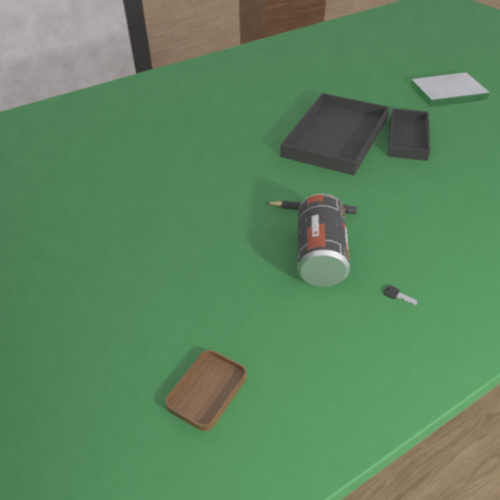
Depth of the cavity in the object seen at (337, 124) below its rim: 2.2 centimetres
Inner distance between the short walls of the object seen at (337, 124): 19.6 centimetres
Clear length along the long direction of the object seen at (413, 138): 12.7 centimetres
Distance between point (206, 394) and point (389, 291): 27.1 centimetres
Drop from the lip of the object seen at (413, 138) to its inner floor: 1.6 centimetres
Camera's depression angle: 44 deg
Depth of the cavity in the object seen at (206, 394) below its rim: 0.8 centimetres
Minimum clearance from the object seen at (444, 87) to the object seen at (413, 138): 5.6 centimetres
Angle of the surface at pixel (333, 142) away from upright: 90 deg
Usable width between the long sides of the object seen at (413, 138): 5.9 centimetres
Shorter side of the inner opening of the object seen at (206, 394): 5.5 centimetres
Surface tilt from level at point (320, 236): 9 deg
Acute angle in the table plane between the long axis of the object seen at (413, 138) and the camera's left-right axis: 77 deg
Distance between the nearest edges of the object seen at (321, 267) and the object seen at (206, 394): 14.6 centimetres
